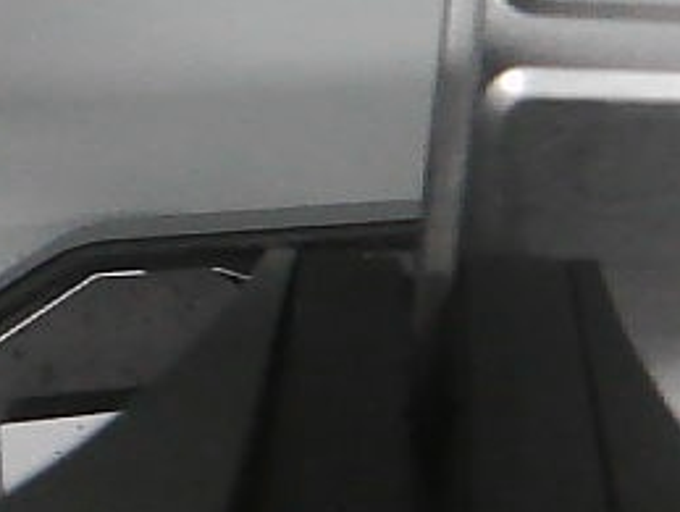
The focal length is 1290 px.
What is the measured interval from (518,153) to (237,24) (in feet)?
2.754

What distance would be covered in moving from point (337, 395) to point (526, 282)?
0.022 m

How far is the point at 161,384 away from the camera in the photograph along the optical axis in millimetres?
96

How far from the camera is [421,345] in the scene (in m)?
0.108

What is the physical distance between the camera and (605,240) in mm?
145

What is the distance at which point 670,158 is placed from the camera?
0.470 ft

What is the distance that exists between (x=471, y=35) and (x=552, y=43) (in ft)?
0.037

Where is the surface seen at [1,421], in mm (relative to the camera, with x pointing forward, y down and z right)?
(864, 102, -214)

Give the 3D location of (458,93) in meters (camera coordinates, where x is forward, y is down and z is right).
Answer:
(0.129, -0.016, 0.012)

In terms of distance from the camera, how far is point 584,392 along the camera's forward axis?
9.7 centimetres

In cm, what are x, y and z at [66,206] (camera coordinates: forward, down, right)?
(99.4, -3.8, -20.5)

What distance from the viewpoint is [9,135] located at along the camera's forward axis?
38.02 inches

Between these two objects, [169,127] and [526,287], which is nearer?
[526,287]

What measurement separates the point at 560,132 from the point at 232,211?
87.6 centimetres

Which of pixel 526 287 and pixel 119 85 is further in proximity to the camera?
pixel 119 85

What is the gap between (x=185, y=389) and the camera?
0.095 metres

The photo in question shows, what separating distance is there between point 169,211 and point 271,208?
78 mm

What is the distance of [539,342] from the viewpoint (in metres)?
0.103

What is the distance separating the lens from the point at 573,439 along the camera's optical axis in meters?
0.091

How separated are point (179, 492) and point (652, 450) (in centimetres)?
3.2
